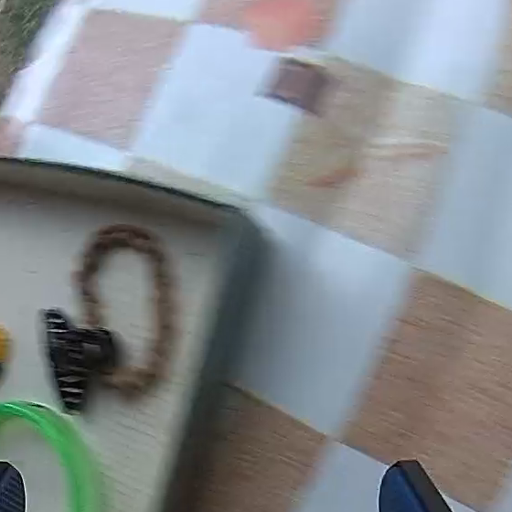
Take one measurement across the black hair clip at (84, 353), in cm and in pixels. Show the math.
True size: about 2.8 cm
Opposite edges: (50, 363), (116, 345)
Size in pixels = sqrt((116 - 50)^2 + (363 - 345)^2) = 68 px
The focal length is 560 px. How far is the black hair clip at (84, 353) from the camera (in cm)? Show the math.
Distance = focal length * true size / size in pixels = 560 * 2.8 / 68 = 23.1 cm
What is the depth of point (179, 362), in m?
0.211
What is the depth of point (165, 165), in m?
0.223
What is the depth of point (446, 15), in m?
0.180
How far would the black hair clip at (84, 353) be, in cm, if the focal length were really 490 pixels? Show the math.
Distance = focal length * true size / size in pixels = 490 * 2.8 / 68 = 20.2 cm
